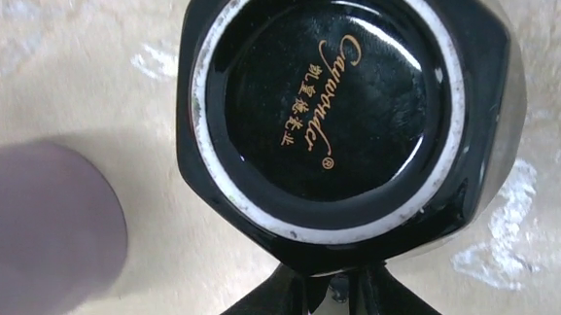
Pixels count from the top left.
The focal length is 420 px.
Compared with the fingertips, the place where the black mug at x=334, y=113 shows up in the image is higher.
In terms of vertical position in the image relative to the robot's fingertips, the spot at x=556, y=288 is further down.
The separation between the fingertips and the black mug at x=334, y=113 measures 0.069m.
